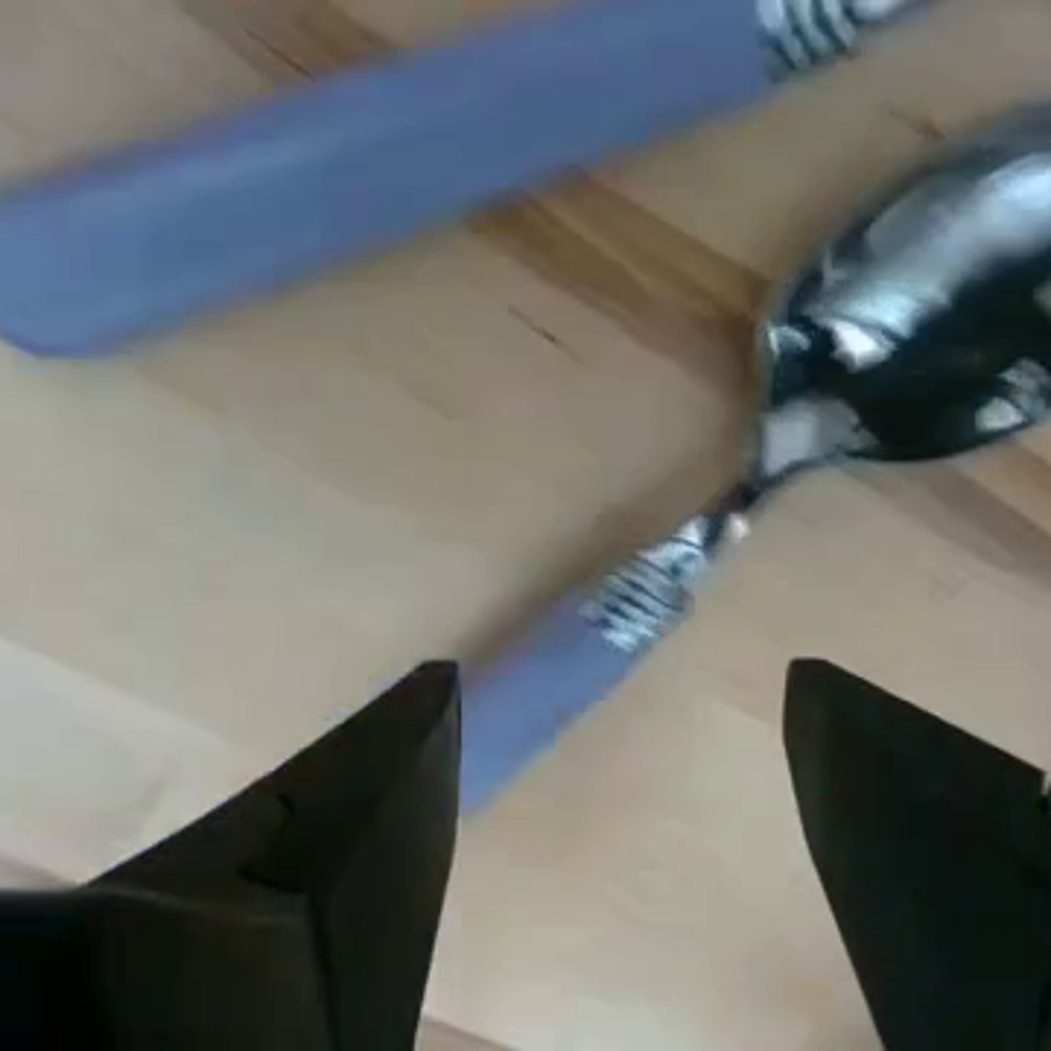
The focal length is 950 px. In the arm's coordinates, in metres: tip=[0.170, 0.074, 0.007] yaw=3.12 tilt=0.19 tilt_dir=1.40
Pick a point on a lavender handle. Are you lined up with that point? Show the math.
Lavender handle: at (561, 684)
Where the gripper would land: (632, 614)
Gap right in the image ~ -0.009 m
Gap up in the image ~ -0.011 m
Image right, in the arm's axes = (cos(yaw), sin(yaw)) = (cos(3.12), sin(3.12)) = (-1.000, 0.022)
Image up, in the arm's axes = (-sin(yaw), cos(yaw)) = (-0.022, -1.000)
Move = gap right * image right + gap up * image up = -0.009 * (-1.000, 0.022) + (-0.011) * (-0.022, -1.000) = (0.009, 0.011) m
Goal = tip + move = (0.170, 0.074) + (0.009, 0.011) = (0.179, 0.085) m
Length of the move = sqrt(0.009**2 + 0.011**2) = 0.014 m
Lined up (within 0.02 m)? 0.014 < 0.02, so yes
